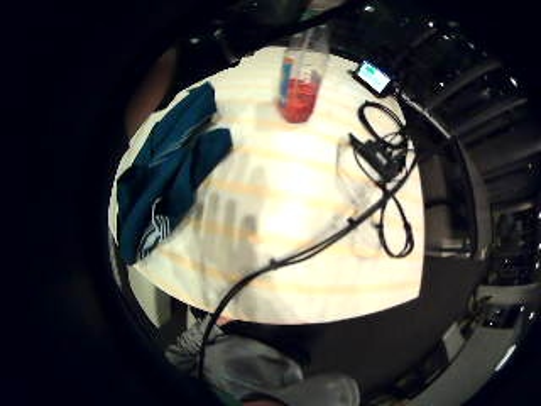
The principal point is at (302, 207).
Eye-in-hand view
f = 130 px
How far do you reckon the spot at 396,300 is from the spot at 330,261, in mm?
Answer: 225 mm or so.
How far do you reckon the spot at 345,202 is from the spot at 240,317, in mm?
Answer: 272 mm or so.
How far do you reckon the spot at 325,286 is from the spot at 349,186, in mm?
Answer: 178 mm or so.
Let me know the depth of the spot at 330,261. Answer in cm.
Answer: Somewhere near 20.0 cm.
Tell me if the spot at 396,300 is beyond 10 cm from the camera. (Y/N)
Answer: Y.
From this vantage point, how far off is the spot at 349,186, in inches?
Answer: Depth: 8.6 in.
